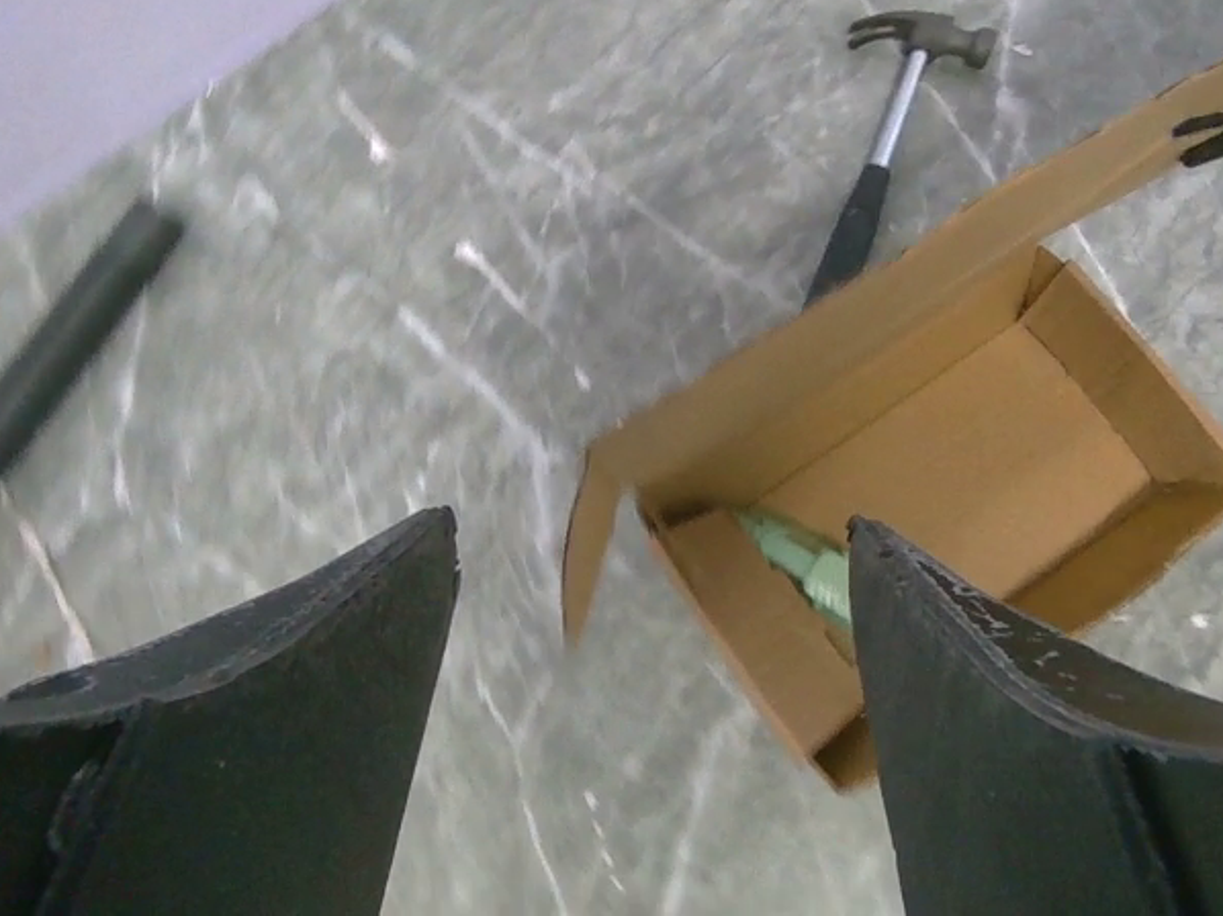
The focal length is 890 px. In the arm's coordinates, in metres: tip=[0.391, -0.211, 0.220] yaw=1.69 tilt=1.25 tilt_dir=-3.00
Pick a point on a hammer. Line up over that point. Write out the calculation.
Hammer: pixel (933, 37)
Spot straight below the gripper: (707, 664)
Error right in the picture ≈ 0.103 m
Error up in the picture ≈ 0.274 m
Picture right, in the arm's axes = (cos(yaw), sin(yaw)) = (cos(1.69), sin(1.69)) = (-0.119, 0.993)
Picture up, in the arm's axes = (-sin(yaw), cos(yaw)) = (-0.993, -0.119)
Move = error right × picture right + error up × picture up = 0.103 × (-0.119, 0.993) + 0.274 × (-0.993, -0.119) = (-0.284, 0.070) m
New position = tip + move = (0.391, -0.211) + (-0.284, 0.070) = (0.107, -0.141) m
Length of the move = √((-0.284)² + 0.070²) = 0.292 m
Already lined up (within 0.02 m)? 0.292 ≥ 0.02, so no
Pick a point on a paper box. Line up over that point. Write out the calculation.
Paper box: pixel (962, 409)
Spot straight below the gripper: (707, 664)
Error right in the picture ≈ 0.103 m
Error up in the picture ≈ 0.100 m
Picture right, in the arm's axes = (cos(yaw), sin(yaw)) = (cos(1.69), sin(1.69)) = (-0.119, 0.993)
Picture up, in the arm's axes = (-sin(yaw), cos(yaw)) = (-0.993, -0.119)
Move = error right × picture right + error up × picture up = 0.103 × (-0.119, 0.993) + 0.100 × (-0.993, -0.119) = (-0.112, 0.090) m
New position = tip + move = (0.391, -0.211) + (-0.112, 0.090) = (0.279, -0.121) m
Length of the move = √((-0.112)² + 0.090²) = 0.144 m
Already lined up (within 0.02 m)? 0.144 ≥ 0.02, so no
